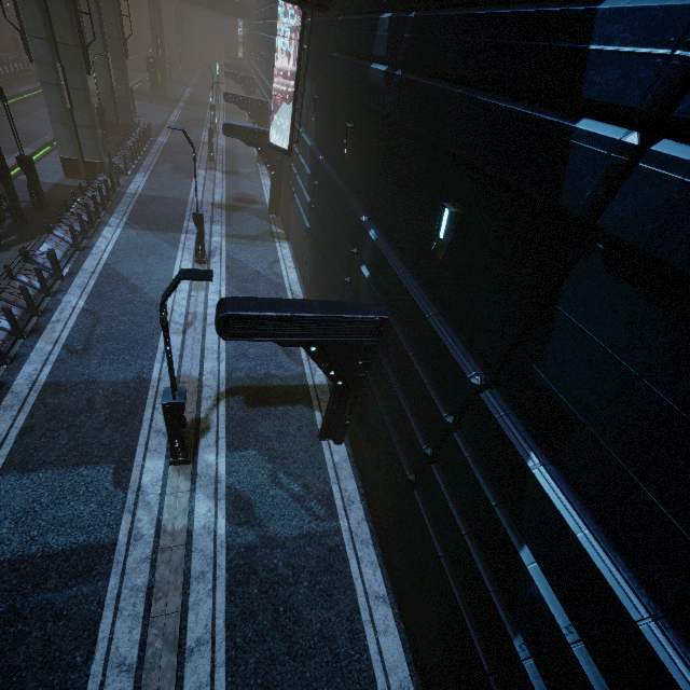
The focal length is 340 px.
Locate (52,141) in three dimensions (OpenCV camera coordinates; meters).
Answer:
(-22.76, -15.80, 26.83)

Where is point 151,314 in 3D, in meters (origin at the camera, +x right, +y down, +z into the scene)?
(-7.49, -1.19, 13.36)

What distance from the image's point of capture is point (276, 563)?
7.93 metres

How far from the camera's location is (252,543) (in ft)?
26.7

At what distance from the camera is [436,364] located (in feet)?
19.6

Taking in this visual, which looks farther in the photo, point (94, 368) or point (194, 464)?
point (94, 368)

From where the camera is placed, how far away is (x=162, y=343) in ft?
40.4

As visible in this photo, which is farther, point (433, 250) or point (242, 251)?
point (242, 251)

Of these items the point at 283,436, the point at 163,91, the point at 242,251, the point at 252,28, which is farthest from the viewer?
the point at 163,91

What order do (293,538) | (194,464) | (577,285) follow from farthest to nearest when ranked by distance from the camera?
(194,464) → (293,538) → (577,285)

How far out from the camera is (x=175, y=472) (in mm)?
8961

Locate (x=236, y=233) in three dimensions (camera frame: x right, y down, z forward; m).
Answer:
(-6.33, -6.52, 20.16)

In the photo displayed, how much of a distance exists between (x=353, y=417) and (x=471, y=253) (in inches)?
256

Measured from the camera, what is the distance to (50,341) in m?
11.3

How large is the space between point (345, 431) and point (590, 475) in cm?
713

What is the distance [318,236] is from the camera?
13.5 m

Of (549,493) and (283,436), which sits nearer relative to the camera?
(549,493)

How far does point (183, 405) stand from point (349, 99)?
10.2 m

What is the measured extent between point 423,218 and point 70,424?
34.2 ft

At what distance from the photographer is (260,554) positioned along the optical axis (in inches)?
314

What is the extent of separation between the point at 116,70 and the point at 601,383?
36662mm

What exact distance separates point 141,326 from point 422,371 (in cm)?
1101

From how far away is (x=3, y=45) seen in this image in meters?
48.9
